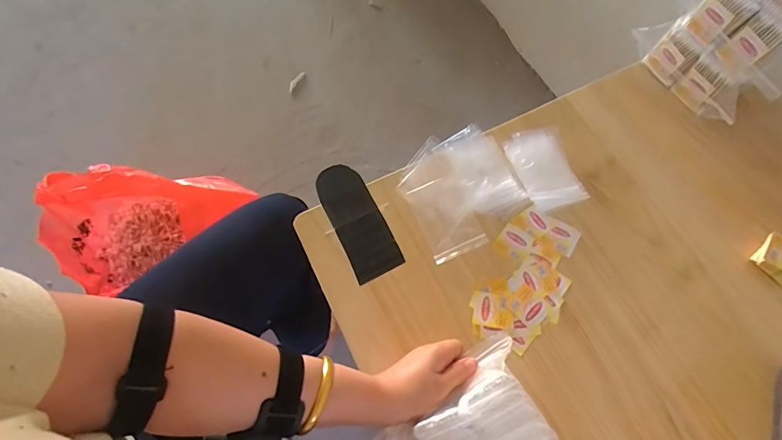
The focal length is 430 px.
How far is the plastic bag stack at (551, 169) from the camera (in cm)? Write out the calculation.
Edges: (523, 131), (564, 206)
True size ≈ 11.1 cm
Apparent size = √((564 − 523)² + (206 − 131)²) = 85 px
Depth = focal length × true size ÷ apparent size = 430 × 11.1 ÷ 85 = 56.2 cm
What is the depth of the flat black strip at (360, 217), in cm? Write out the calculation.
Edges: (329, 166), (383, 274)
True size ≈ 15.6 cm
Apparent size = √((383 − 329)² + (274 − 166)²) = 121 px
Depth = focal length × true size ÷ apparent size = 430 × 15.6 ÷ 121 = 55.4 cm
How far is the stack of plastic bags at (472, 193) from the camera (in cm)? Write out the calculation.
Edges: (430, 138), (485, 244)
True size ≈ 15.4 cm
Apparent size = √((485 − 430)² + (244 − 138)²) = 119 px
Depth = focal length × true size ÷ apparent size = 430 × 15.4 ÷ 119 = 55.6 cm
